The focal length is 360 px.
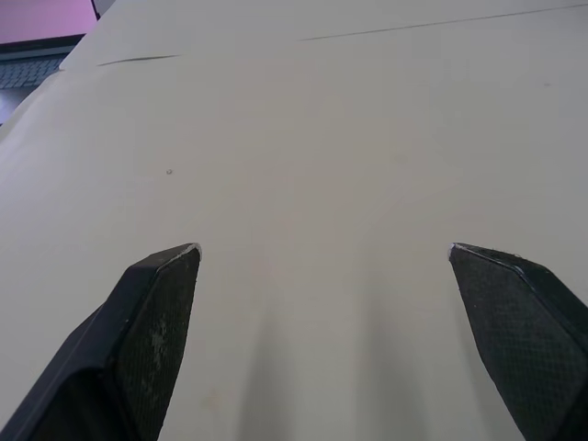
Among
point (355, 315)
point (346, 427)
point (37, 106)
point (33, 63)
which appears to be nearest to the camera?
point (346, 427)

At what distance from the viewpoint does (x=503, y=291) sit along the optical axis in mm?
75

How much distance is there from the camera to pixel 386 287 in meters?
0.146

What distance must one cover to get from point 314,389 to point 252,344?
2.9 centimetres

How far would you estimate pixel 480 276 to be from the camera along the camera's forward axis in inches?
3.31

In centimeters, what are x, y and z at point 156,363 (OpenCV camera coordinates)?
(-2.6, 2.8, 6.9)

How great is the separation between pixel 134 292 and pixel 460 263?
78 millimetres

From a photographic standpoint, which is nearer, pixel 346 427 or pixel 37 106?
pixel 346 427

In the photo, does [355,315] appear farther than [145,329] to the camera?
Yes

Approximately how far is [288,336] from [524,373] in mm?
86

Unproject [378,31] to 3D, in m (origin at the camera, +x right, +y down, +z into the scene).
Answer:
(0.071, -0.155, 0.298)

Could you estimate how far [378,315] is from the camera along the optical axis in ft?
0.456

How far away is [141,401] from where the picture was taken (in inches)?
2.47

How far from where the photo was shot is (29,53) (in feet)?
2.637

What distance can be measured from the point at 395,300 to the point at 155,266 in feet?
0.320

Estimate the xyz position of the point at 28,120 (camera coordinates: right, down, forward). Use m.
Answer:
(-0.226, -0.084, 0.310)

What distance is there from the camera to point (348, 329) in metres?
0.138

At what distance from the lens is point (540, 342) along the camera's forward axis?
6.5 centimetres

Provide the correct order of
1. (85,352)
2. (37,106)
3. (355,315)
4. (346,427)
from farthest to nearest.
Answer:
(37,106), (355,315), (346,427), (85,352)

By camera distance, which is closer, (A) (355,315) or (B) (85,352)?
(B) (85,352)

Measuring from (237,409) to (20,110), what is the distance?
340 mm

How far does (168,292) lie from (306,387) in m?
0.074

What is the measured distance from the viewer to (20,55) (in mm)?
810
